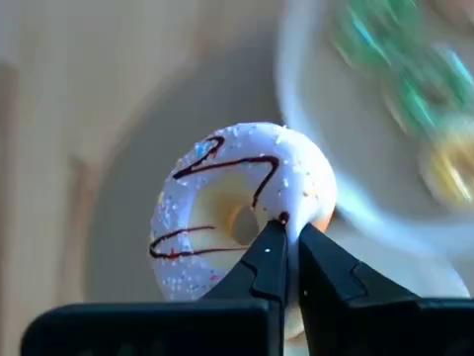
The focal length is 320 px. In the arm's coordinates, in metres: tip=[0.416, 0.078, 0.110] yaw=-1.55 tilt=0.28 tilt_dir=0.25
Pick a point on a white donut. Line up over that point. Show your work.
White donut: at (258, 167)
Spot straight below the gripper: (285, 193)
Error right in the picture ~ -0.012 m
Error up in the picture ~ 0.022 m
Picture right, in the arm's axes = (cos(yaw), sin(yaw)) = (cos(-1.55), sin(-1.55)) = (0.021, -1.000)
Picture up, in the arm's axes = (-sin(yaw), cos(yaw)) = (1.000, 0.021)
Move = error right * picture right + error up * picture up = -0.012 * (0.021, -1.000) + 0.022 * (1.000, 0.021) = (0.022, 0.012) m
Goal = tip + move = (0.416, 0.078) + (0.022, 0.012) = (0.438, 0.090) m
Distance to move = sqrt(0.022**2 + 0.012**2) = 0.025 m
Lined up already (within 0.02 m)? 0.025 >= 0.02, so no
